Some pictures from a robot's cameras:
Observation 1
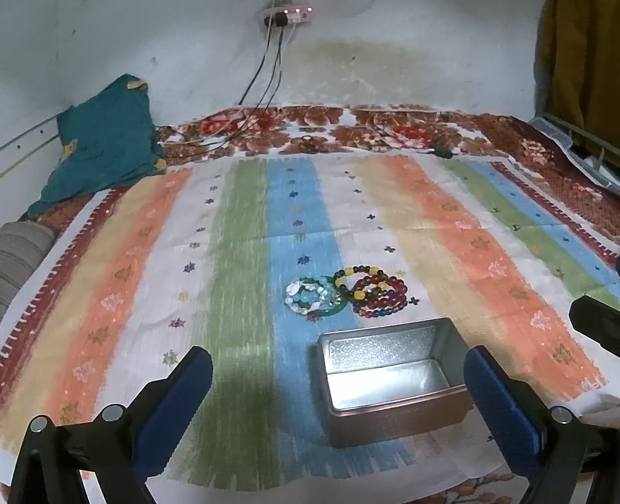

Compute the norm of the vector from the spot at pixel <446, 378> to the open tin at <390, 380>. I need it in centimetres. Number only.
6.3
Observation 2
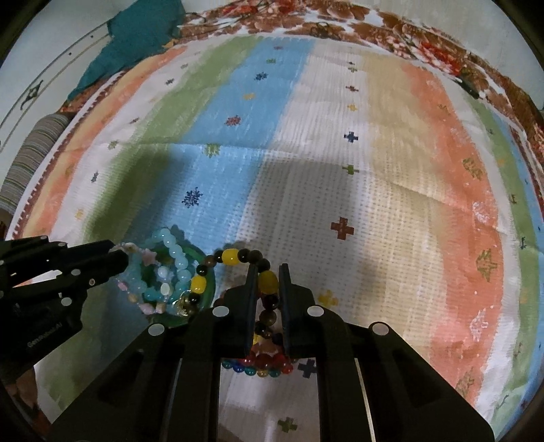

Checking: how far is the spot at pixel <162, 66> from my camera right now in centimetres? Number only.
34.9
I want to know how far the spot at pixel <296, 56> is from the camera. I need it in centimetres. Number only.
29.8
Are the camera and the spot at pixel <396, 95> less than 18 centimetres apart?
nope
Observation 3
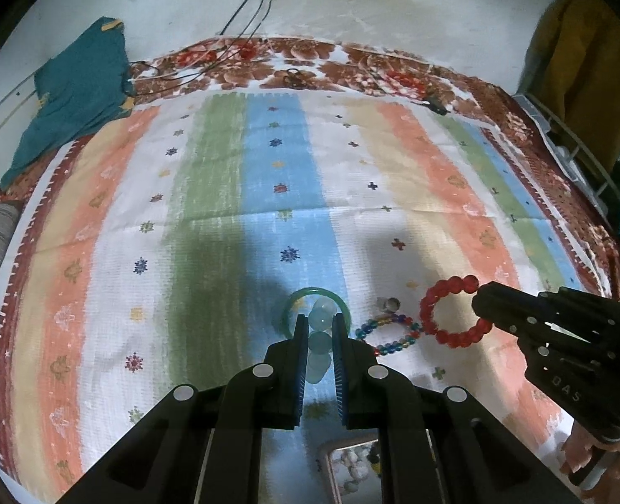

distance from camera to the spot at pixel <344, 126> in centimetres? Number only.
47.8
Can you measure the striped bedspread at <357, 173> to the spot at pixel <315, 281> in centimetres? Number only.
20.5
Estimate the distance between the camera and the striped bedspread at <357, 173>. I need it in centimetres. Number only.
39.7
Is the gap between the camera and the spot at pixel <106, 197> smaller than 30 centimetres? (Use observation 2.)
yep
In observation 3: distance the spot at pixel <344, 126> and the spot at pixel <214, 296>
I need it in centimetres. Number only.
41.2
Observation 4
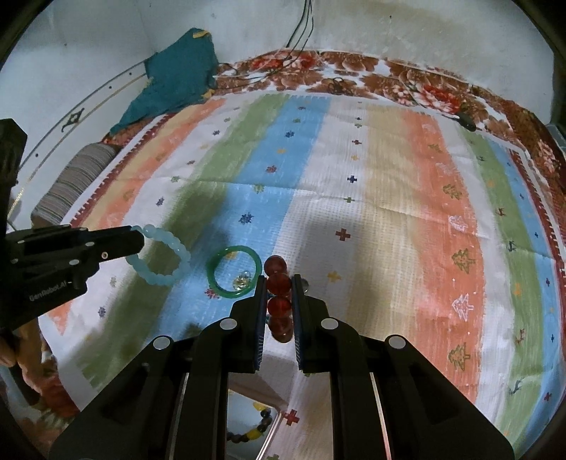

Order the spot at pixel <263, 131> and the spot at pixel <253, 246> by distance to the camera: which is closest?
spot at pixel <253, 246>
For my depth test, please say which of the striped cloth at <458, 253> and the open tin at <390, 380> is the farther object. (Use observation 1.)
striped cloth
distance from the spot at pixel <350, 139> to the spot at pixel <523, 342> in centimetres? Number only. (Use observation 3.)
44.7
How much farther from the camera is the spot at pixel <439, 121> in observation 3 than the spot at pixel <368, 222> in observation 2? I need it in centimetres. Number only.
42.1
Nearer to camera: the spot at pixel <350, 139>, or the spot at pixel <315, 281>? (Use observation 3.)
spot at pixel <315, 281>
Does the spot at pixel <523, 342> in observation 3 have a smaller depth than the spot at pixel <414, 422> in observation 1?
yep
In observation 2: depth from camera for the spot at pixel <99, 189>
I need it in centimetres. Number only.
21.2
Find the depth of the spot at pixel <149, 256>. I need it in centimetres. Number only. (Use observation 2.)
14.7
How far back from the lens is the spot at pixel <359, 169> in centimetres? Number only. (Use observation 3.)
40.4
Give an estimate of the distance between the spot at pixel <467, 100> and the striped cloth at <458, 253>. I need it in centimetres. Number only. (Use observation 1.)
97.5
